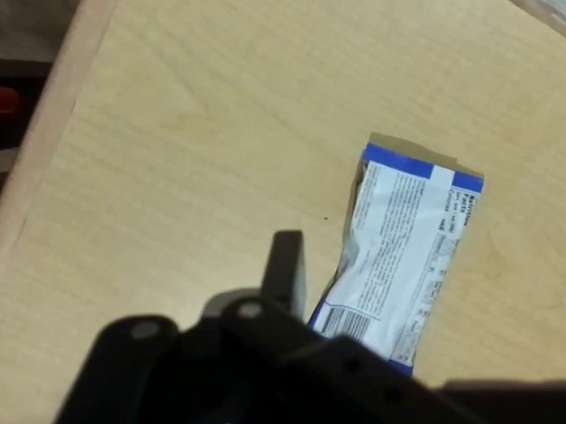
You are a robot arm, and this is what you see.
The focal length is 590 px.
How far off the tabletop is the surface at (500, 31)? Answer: 0.0 centimeters
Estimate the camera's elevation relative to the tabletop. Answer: 35.0 centimeters
